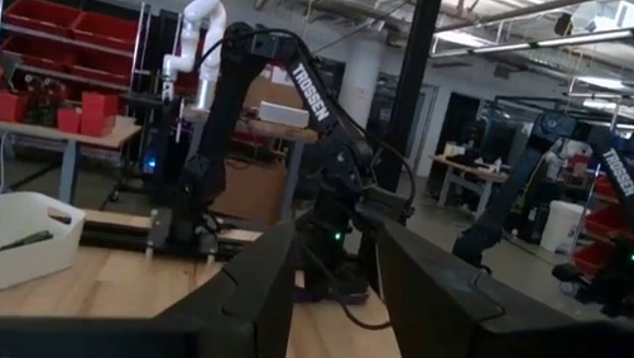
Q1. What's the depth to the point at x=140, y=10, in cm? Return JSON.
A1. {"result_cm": 441.2}

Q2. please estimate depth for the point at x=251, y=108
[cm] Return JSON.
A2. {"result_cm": 257.4}

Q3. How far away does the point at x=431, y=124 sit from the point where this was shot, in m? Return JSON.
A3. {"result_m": 5.512}

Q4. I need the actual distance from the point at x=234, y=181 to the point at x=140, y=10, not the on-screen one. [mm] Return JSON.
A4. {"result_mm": 3119}

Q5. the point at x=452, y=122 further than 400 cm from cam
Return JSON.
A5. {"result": true}

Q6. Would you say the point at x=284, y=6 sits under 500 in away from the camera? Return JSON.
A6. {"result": true}

